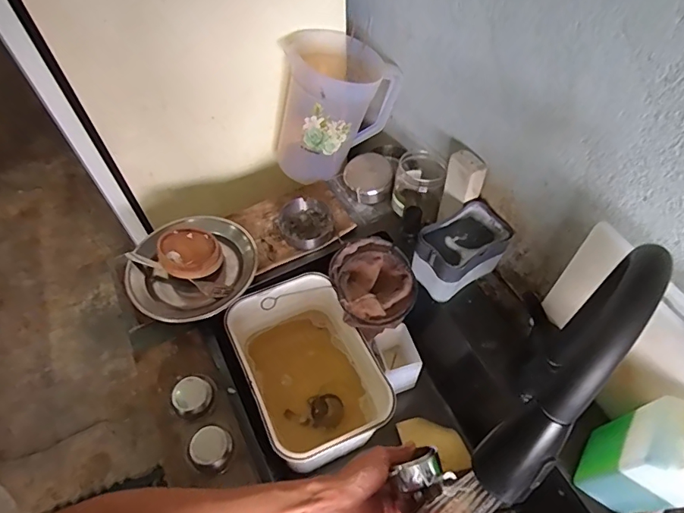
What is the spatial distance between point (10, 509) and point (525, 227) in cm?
67.7

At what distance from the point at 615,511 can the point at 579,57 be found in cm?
56.5

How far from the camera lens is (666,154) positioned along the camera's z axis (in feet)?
1.474

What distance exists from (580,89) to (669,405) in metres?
0.359

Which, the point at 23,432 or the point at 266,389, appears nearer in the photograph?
the point at 266,389

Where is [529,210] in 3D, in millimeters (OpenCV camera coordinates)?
(275, -67, 662)

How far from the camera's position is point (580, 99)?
0.509 m

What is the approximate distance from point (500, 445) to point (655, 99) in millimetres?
358

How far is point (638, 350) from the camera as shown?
1.645ft

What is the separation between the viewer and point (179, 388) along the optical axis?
25.52 inches

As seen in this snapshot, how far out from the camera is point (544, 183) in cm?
60.9

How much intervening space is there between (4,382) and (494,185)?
1.972 metres

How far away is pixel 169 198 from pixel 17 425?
132.9cm

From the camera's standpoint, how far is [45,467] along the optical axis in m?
1.549

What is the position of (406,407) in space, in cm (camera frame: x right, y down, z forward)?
(14.3, 33.8, 100.8)

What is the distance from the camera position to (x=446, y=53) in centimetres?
70.6

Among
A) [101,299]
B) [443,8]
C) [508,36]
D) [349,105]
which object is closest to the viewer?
[508,36]

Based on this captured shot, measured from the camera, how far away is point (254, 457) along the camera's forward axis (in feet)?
2.059

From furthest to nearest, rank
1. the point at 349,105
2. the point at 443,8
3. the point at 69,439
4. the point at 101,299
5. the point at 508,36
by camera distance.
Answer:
the point at 101,299 > the point at 69,439 > the point at 349,105 > the point at 443,8 > the point at 508,36

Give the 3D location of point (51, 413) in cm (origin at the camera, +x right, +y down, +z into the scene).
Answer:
(-108.9, 58.7, 169.2)

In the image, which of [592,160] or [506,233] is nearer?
[592,160]

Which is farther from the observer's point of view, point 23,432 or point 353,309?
point 23,432

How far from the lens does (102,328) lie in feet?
6.029
